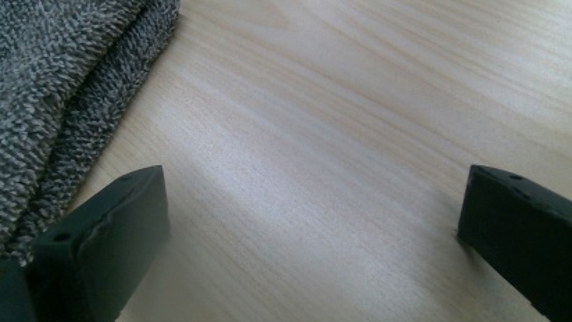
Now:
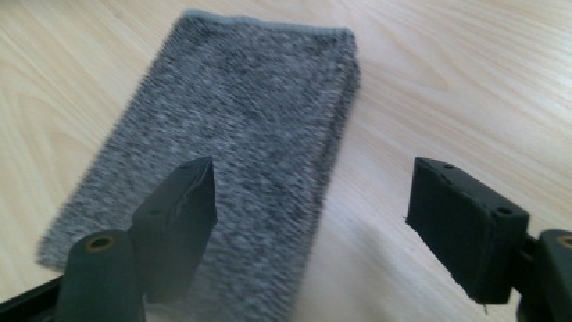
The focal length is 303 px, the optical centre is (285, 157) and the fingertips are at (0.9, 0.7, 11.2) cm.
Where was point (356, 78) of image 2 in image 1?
[167, 12]
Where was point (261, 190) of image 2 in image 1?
out of view
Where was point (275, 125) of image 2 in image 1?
[17, 59]
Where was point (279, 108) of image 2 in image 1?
[29, 39]
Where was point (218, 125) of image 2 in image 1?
out of view
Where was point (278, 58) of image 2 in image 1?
out of view
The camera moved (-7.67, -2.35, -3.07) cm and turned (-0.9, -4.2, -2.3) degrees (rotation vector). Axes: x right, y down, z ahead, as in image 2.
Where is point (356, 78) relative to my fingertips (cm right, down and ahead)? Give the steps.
In image 1: (167, 12)
Lens distortion: small
Corrected for the turn = (167, 12) rotated by (0.9, 4.2, 2.3) degrees = (197, 6)
Parallax in x = 197 - 356 = -159 px
Pixels from centre = 197 - 285 = -88 px
Depth = (focal length * move right - pixels from centre * move ahead) / parallax = (303 * (-7.67) - (-88) * (-3.07)) / (-159) = (-2324.01 - 270.16) / (-159) = -2594.17 / (-159) = 16.3 cm
Right of the camera = (x - centre x) * depth / focal length = (356 - 285) * 16.3 / 303 = 3.8 cm
Down from the camera = (y - centre y) * depth / focal length = (78 - 157) * 16.3 / 303 = -4.2 cm
Offset = (right, down, depth) - fingertips = (3.8, -4.2, 16.3) - (0.9, 0.7, 11.2) = (2.9, -4.9, 5.1) cm
Between the fingers? no
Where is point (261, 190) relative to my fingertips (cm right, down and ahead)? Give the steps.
In image 1: out of view, so can't triangulate
Depth by eye ~ 12.6 cm
Right of the camera = (x - centre x) * depth / focal length = (261 - 285) * 12.6 / 303 = -1.0 cm
Down from the camera = (y - centre y) * depth / focal length = (190 - 157) * 12.6 / 303 = 1.4 cm
Offset = (right, down, depth) - fingertips = (-1.0, 1.4, 12.6) - (0.9, 0.7, 11.2) = (-1.9, 0.7, 1.4) cm
Between the fingers? maybe
